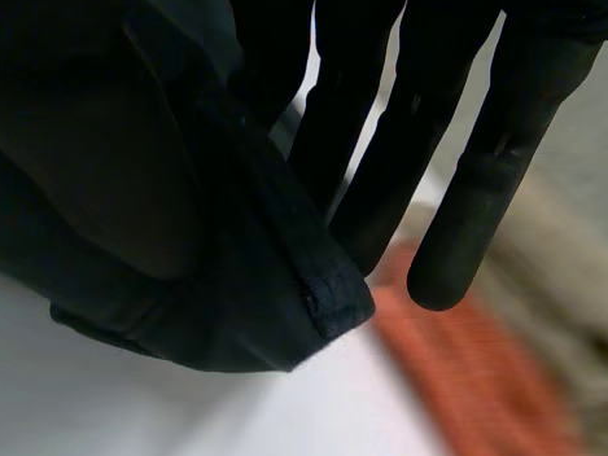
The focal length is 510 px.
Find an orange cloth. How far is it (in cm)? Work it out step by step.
Location: (503, 421)
Edge pixels: (442, 432), (540, 373)
Apparent size = sqrt((540 - 442)**2 + (432 - 373)**2) = 114 px
Physical size ~ 5.9 cm
Distance from the camera = focal length * physical size / apparent size = 510 * 5.9 / 114 = 26.4 cm
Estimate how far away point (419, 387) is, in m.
0.278
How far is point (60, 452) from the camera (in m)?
0.138
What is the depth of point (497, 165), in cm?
11.6
